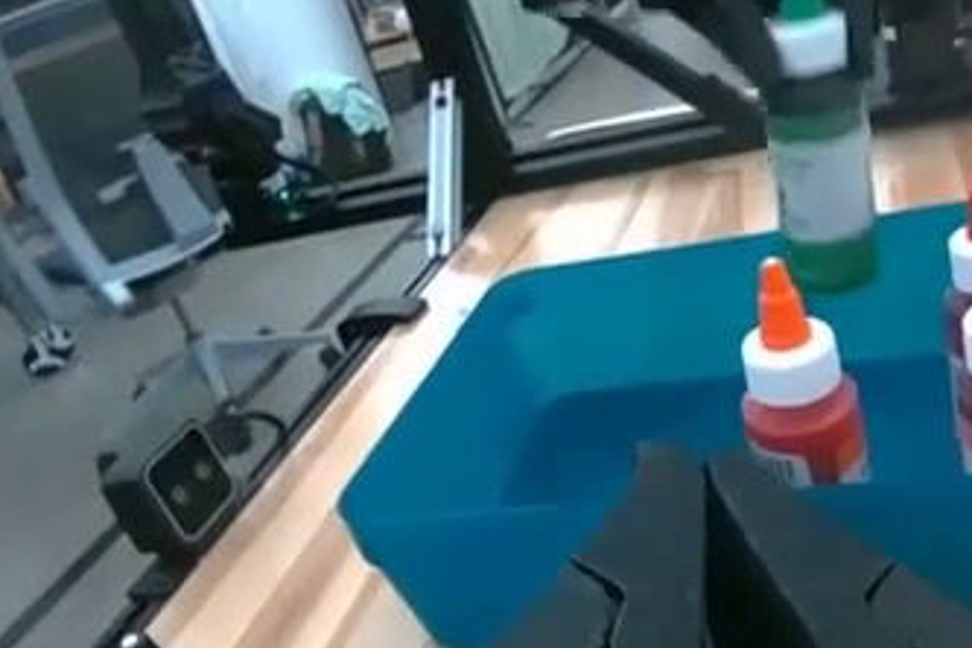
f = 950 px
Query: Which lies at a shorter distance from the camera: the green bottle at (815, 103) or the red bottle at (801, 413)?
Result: The red bottle
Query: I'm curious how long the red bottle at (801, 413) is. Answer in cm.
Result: Approx. 6.4 centimetres
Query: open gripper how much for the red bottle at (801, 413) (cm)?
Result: Approx. 2.6 centimetres
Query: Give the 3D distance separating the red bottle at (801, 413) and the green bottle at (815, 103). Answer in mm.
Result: Approx. 110 millimetres
